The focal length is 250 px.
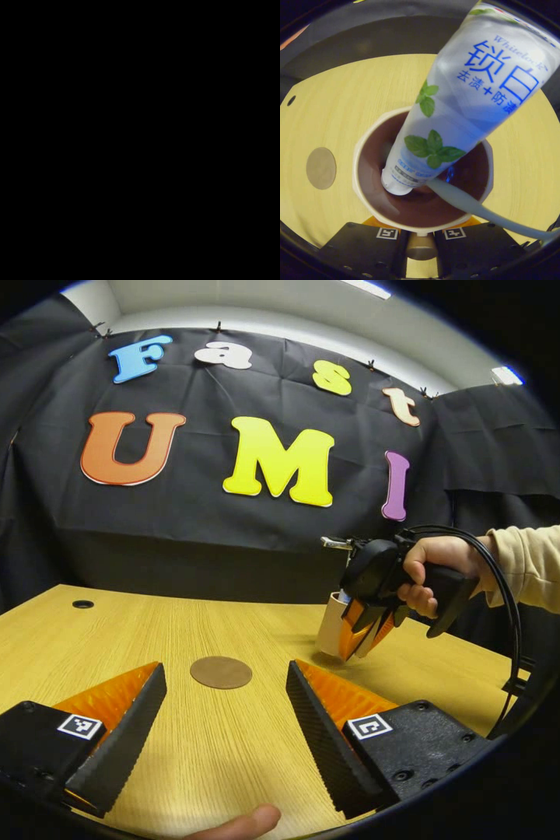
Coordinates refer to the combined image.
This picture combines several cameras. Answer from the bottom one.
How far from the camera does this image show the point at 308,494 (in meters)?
0.76

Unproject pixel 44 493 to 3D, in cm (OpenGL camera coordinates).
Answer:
(-60.9, 21.5, -41.5)

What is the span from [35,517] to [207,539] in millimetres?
517

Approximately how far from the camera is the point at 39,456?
38.2 cm

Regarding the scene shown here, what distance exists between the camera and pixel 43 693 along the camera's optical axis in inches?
5.48

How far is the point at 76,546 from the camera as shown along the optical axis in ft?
1.61

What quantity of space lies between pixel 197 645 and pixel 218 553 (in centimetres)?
34.5

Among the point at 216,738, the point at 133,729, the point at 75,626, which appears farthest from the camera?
the point at 75,626

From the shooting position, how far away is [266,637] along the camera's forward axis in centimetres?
48.3

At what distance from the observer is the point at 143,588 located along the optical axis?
1.971 ft

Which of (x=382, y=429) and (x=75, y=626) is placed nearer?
(x=75, y=626)

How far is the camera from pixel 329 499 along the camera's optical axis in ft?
2.57

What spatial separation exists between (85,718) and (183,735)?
0.18 metres

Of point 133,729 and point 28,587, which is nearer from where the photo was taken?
point 133,729

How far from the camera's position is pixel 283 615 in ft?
2.15

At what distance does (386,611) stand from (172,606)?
485 mm

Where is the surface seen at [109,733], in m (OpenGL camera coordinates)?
(-0.061, -0.078, -0.056)
